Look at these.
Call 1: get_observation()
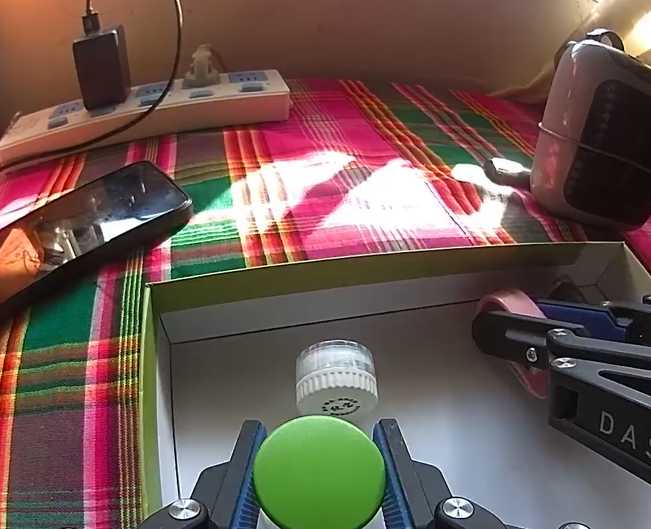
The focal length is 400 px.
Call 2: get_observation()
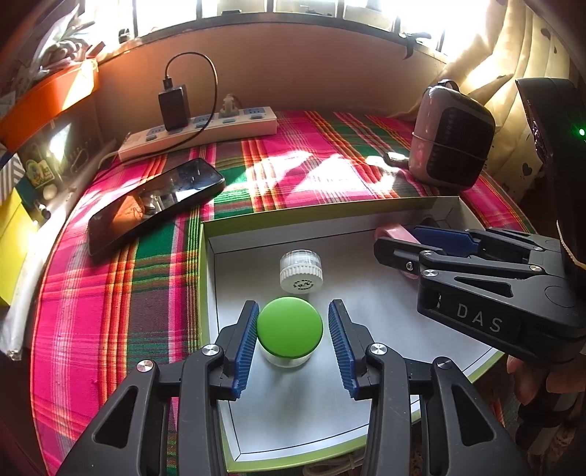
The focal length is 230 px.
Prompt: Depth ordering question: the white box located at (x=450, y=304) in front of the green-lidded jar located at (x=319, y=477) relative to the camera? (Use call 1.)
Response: No

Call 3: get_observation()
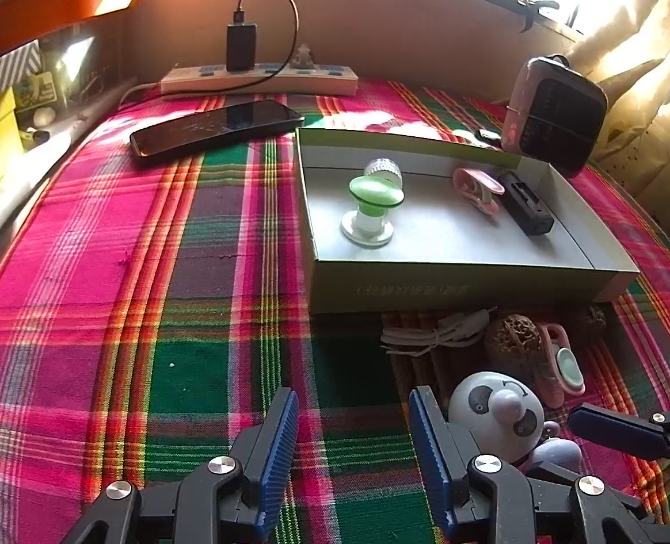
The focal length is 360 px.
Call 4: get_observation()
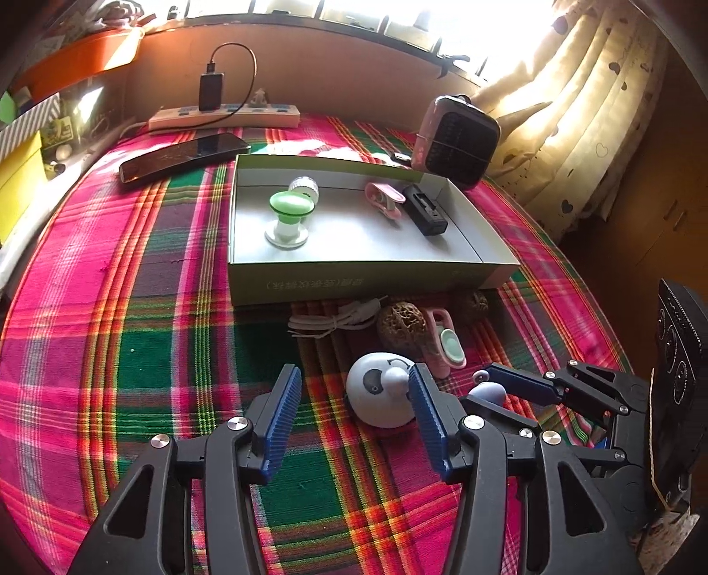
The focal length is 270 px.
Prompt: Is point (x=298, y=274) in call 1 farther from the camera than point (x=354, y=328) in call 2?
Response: Yes

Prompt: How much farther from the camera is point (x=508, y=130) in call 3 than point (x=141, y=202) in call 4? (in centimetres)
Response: 15.9cm

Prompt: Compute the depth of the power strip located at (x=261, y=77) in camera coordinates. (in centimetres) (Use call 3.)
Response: About 39.4cm

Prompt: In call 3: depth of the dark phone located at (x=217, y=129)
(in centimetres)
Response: About 29.1cm

